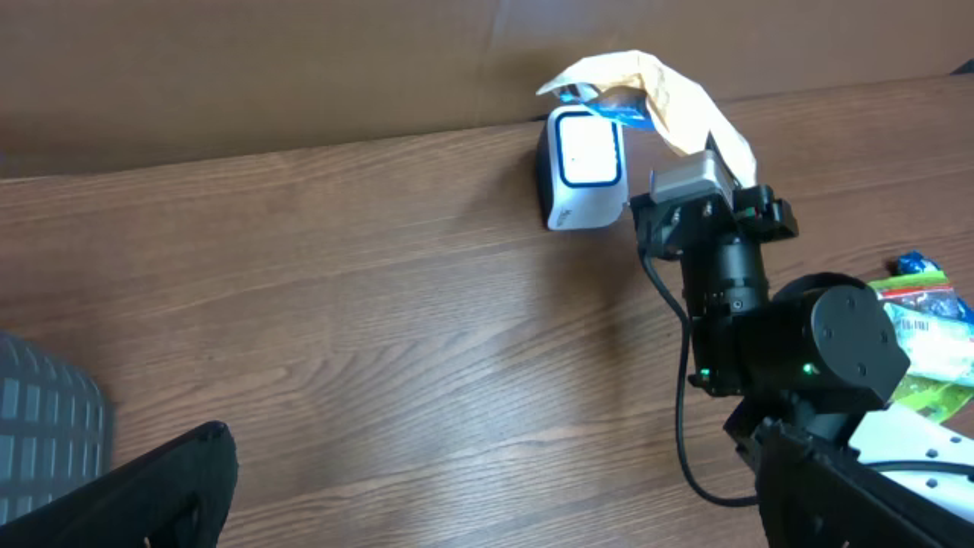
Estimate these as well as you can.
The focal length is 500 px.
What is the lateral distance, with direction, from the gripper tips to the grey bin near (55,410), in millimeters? left: 320 mm
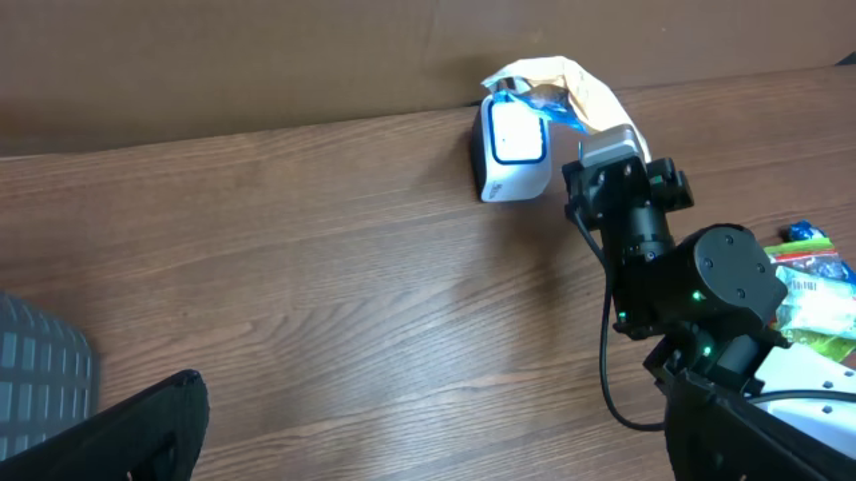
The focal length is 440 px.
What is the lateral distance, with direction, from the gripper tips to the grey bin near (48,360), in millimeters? left: 321 mm
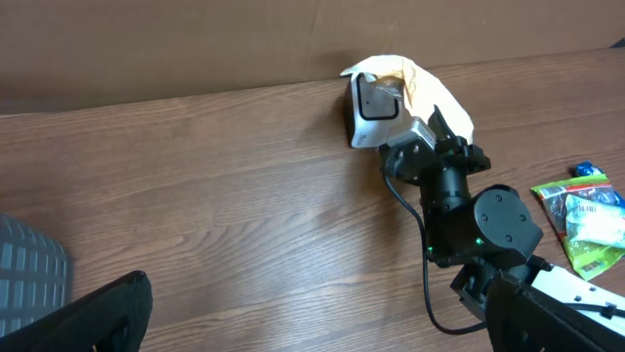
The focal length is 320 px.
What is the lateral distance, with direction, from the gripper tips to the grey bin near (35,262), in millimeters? left: 321 mm
